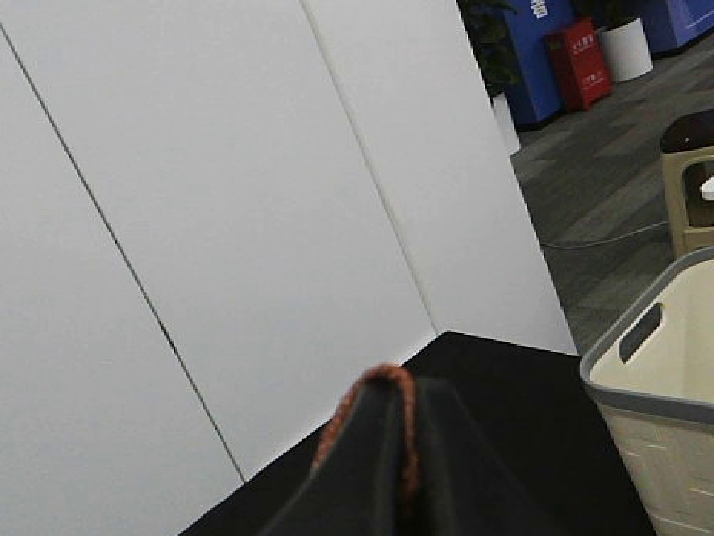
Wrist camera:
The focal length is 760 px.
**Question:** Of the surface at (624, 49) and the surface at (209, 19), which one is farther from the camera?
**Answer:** the surface at (624, 49)

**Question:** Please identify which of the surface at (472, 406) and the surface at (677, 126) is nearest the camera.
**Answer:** the surface at (472, 406)

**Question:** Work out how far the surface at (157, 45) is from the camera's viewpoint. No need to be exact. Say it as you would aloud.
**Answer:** forty-three inches

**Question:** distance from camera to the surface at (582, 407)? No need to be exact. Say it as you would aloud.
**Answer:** thirty-eight inches

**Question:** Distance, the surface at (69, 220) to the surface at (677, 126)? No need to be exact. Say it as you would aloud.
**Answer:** one hundred two inches

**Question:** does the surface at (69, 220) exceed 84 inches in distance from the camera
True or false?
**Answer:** false

